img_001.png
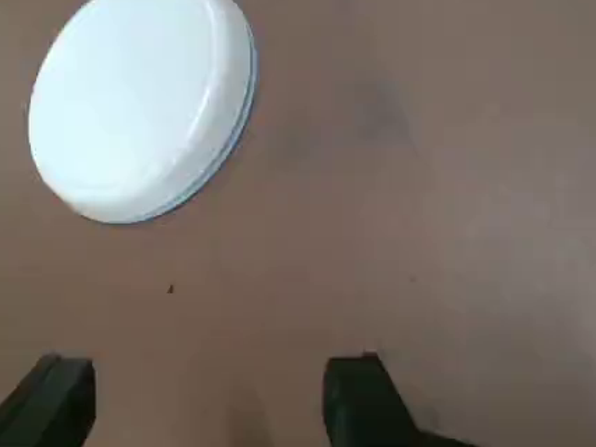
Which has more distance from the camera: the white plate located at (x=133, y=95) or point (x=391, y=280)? The white plate located at (x=133, y=95)
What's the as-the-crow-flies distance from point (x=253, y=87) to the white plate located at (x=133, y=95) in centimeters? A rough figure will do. 8 centimeters
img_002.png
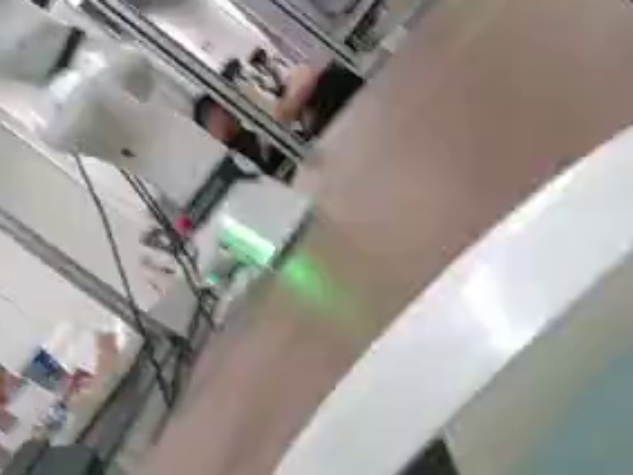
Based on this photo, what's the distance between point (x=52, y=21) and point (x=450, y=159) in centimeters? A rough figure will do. 68 centimeters
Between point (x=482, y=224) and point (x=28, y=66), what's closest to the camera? Point (x=482, y=224)
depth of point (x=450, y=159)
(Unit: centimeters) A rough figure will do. 72 centimeters
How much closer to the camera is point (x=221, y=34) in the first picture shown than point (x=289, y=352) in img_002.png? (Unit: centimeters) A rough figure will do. 44 centimeters
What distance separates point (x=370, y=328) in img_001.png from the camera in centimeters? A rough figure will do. 27 centimeters
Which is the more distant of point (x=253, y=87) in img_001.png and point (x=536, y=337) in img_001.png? Point (x=253, y=87) in img_001.png
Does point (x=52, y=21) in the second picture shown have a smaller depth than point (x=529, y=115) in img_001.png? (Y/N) N
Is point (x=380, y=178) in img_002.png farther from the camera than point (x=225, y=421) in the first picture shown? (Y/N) Y
